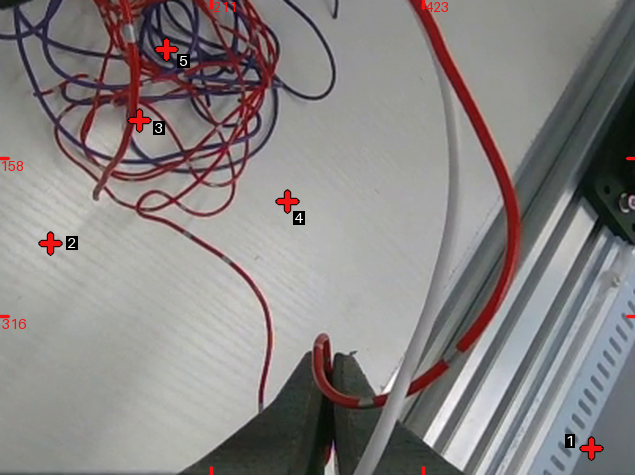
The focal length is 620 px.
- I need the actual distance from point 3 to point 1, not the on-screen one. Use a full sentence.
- A straight line from point 3 to point 1 would be 366 millimeters long.
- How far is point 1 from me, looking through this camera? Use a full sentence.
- The estimated depth of point 1 from the camera is 419 millimeters.
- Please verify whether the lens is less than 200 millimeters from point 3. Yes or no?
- no
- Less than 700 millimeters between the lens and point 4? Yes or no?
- yes
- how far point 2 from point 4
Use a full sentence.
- The actual distance between point 2 and point 4 is close to 111 millimeters.
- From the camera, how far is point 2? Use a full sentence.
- The distance from the camera to point 2 is 255 millimeters.
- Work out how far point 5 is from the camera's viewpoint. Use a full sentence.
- Point 5 appears at a camera distance of 283 millimeters.
